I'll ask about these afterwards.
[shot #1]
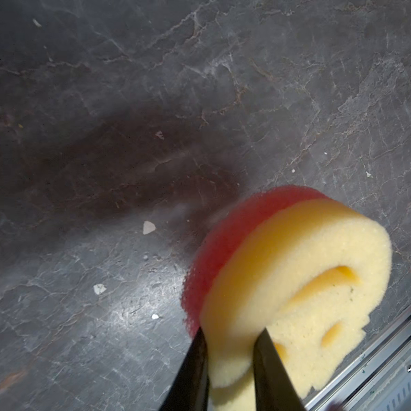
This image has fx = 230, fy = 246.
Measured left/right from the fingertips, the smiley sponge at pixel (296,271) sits 1 inch right.
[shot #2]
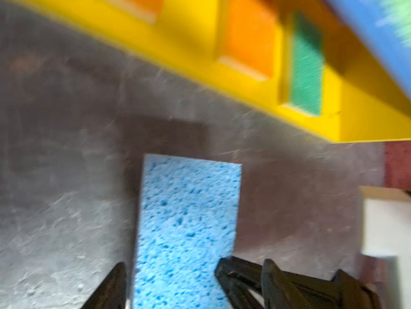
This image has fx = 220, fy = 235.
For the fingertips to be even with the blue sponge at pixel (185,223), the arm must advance 2 inches.
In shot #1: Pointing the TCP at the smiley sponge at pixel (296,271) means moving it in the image up.
